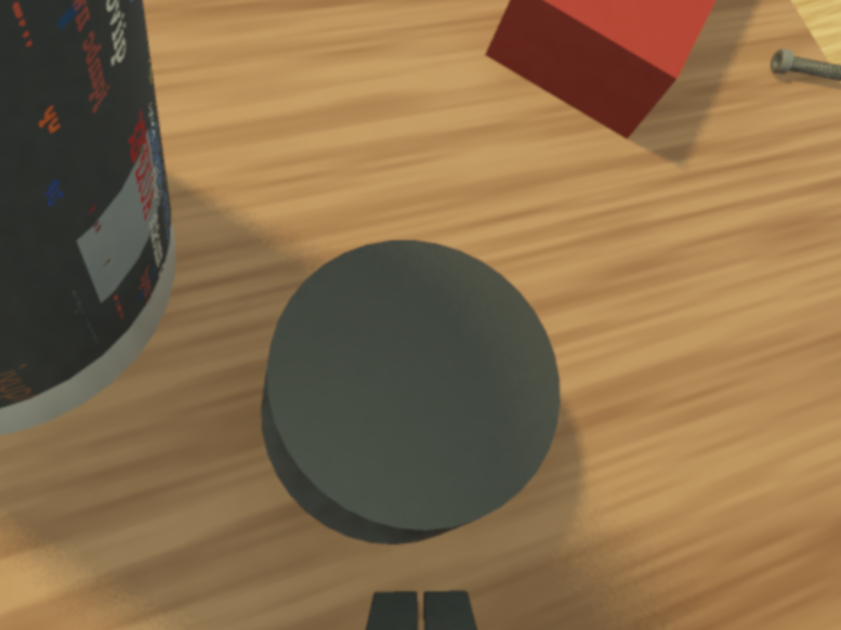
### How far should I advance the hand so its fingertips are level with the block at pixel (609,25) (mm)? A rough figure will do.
About 91 millimeters

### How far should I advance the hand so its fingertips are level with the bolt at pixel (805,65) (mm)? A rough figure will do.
About 124 millimeters

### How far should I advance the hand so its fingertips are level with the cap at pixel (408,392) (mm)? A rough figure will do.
About 19 millimeters

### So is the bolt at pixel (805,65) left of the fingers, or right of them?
Right

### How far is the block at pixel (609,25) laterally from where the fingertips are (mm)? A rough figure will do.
Right by 41 millimeters

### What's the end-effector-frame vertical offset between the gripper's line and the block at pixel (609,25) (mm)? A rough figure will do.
Up by 75 millimeters

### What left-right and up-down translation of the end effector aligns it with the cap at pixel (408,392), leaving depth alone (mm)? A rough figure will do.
Left by 2 millimeters; up by 29 millimeters

